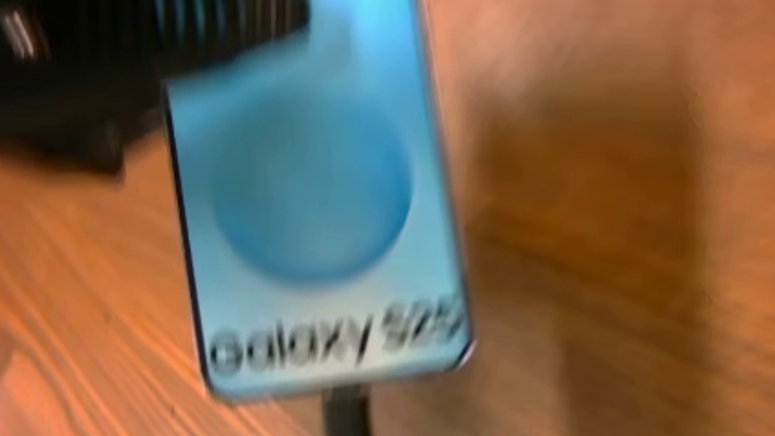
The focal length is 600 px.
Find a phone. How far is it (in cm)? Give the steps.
Location: (306, 145)
Edge pixels: (179, 192), (441, 151)
Apparent size = √((441 - 179)² + (192 - 151)²) = 265 px
Physical size ≈ 6.6 cm
Depth = focal length · physical size / apparent size = 600 · 6.6 / 265 = 14.9 cm
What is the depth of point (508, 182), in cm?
24.0
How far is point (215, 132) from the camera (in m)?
0.15
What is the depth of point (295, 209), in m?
0.15
